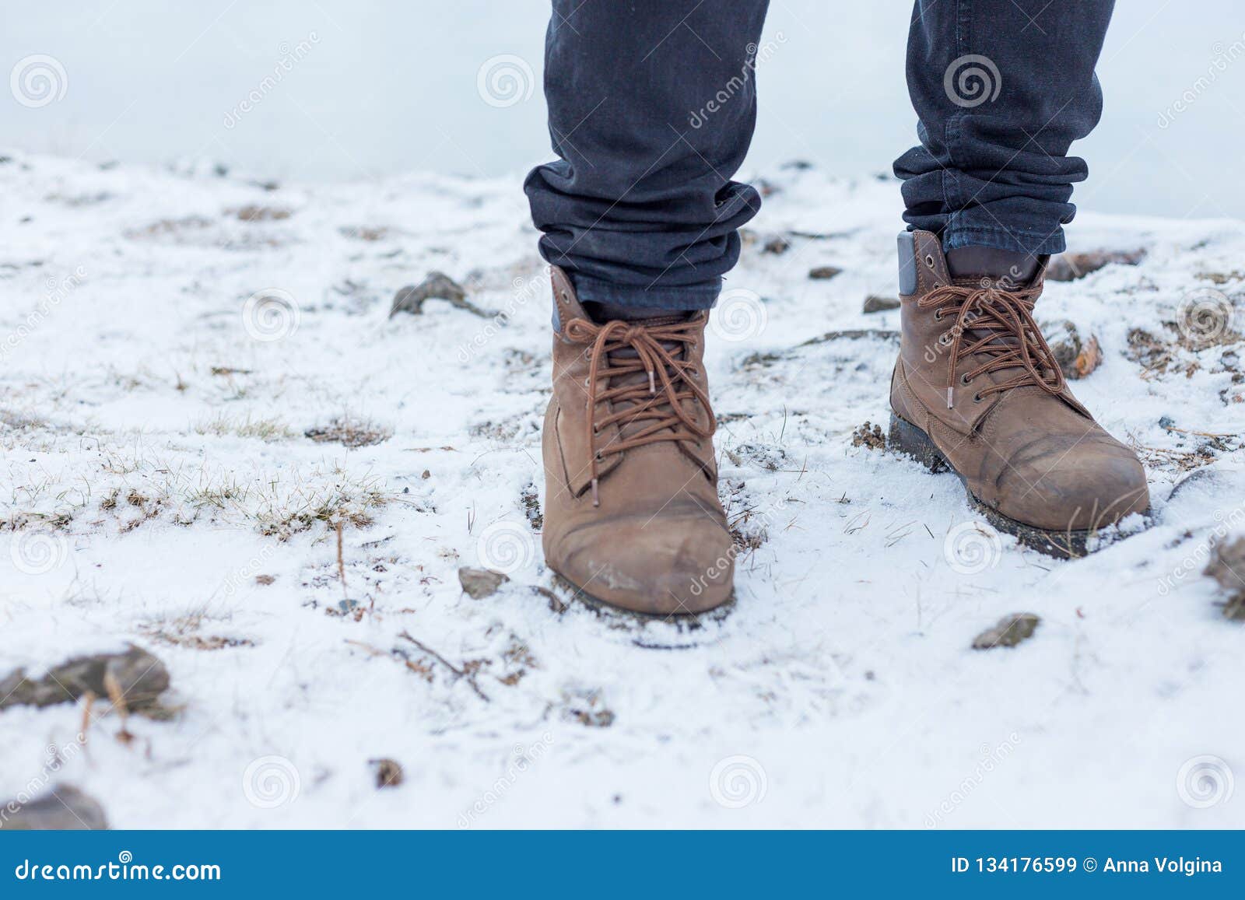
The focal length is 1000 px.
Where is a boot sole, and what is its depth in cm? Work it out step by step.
Location: (999, 520)
Edge pixels: (889, 428), (1078, 558)
Size in pixels = √((1078 - 889)² + (558 - 428)²) = 229 px
True size ≈ 14.9 cm
Distance = focal length × true size / size in pixels = 1000 × 14.9 / 229 = 65.1 cm
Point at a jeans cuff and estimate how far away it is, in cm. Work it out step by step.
Location: (647, 294)
Edge pixels: (576, 290), (716, 298)
Size in pixels = √((716 - 576)² + (298 - 290)²) = 140 px
True size ≈ 9.0 cm
Distance = focal length × true size / size in pixels = 1000 × 9.0 / 140 = 64.3 cm
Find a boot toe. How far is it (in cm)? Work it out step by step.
Location: (653, 564)
Edge pixels: (551, 560), (734, 568)
Size in pixels = √((734 - 551)² + (568 - 560)²) = 183 px
True size ≈ 10.4 cm
Distance = focal length × true size / size in pixels = 1000 × 10.4 / 183 = 56.8 cm
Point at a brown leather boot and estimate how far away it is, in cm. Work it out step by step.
Location: (633, 462)
Edge pixels: (560, 271), (657, 614)
Size in pixels = √((657 - 560)² + (614 - 271)²) = 356 px
True size ≈ 22.1 cm
Distance = focal length × true size / size in pixels = 1000 × 22.1 / 356 = 62.1 cm
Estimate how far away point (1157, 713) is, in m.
0.475
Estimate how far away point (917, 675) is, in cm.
52.3
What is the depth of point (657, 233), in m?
0.626
